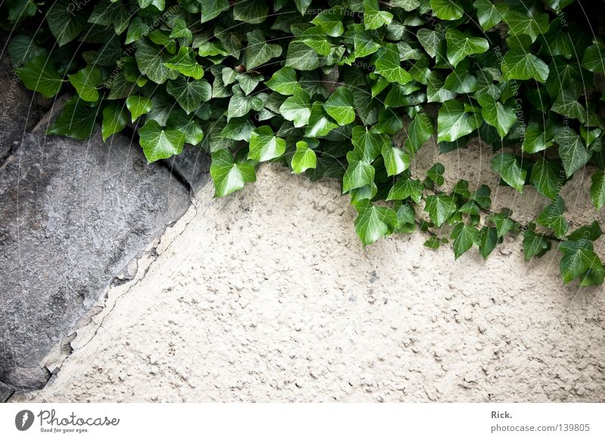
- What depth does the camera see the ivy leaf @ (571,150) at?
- The depth of the ivy leaf @ (571,150) is 93.7 cm.
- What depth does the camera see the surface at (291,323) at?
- The depth of the surface at (291,323) is 101.6 cm.
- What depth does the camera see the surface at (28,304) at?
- The depth of the surface at (28,304) is 99.5 cm.
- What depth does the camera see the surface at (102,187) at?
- The depth of the surface at (102,187) is 100.3 cm.
